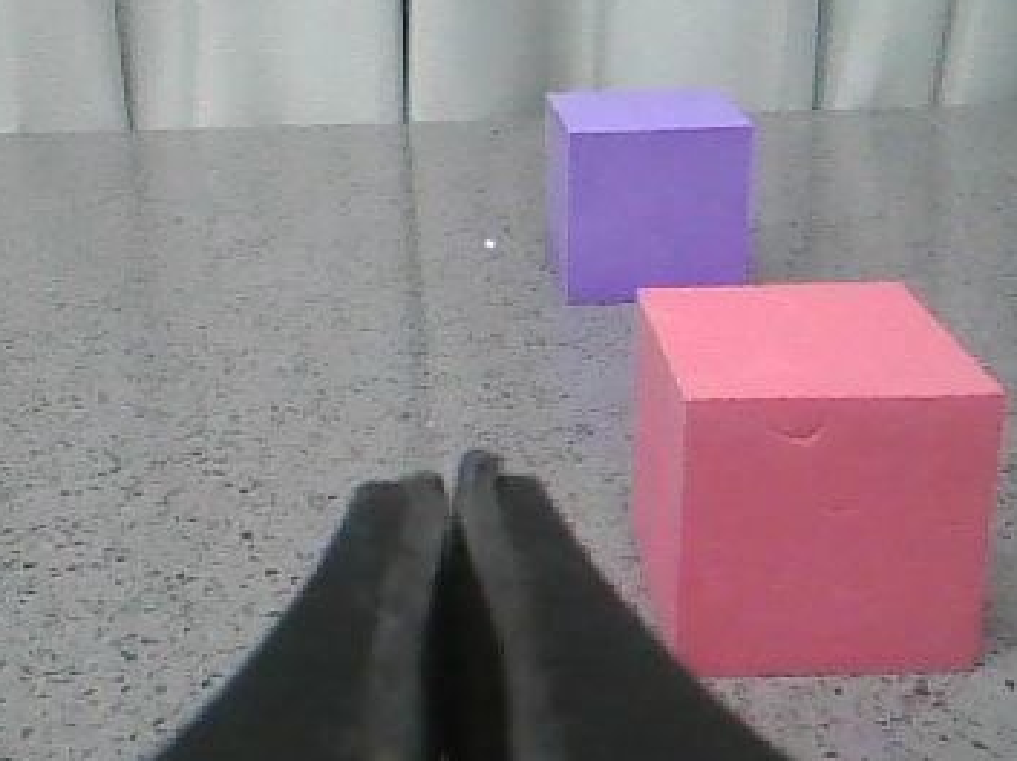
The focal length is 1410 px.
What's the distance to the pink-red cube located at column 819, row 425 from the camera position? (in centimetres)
around 26 centimetres
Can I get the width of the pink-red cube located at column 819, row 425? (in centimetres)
around 7 centimetres
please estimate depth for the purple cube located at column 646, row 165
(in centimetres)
around 46 centimetres
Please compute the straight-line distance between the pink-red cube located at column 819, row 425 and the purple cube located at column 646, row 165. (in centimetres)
around 21 centimetres
